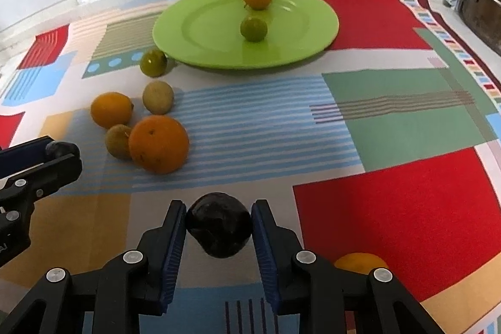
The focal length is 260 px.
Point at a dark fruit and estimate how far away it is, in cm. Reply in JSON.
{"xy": [219, 230], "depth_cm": 10.5}
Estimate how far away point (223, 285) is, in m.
0.133
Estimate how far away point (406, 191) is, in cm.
14.9
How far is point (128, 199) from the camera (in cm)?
17.6
